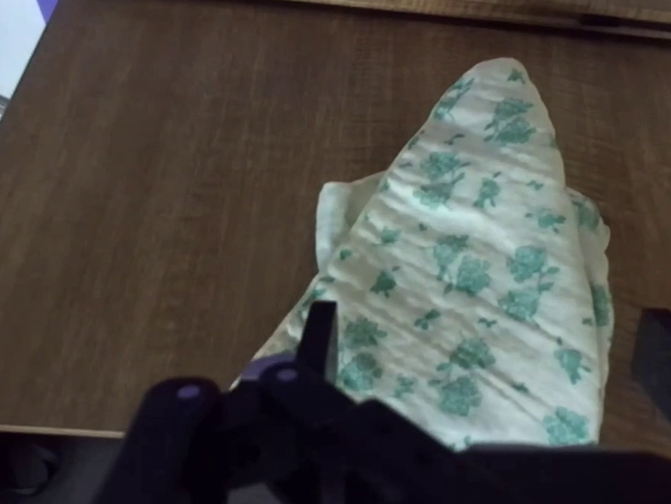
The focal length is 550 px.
Depth-wise, which is further back, pixel (597, 325) or pixel (60, 203)? Reply in plain English.

Pixel (60, 203) is more distant.

Depth-wise, which is further back, pixel (632, 269) or pixel (103, 84)? Reply in plain English.

Pixel (103, 84) is more distant.

Depth-wise, which is further back, pixel (115, 153) or pixel (451, 262)? Reply in plain English.

Pixel (115, 153) is more distant.

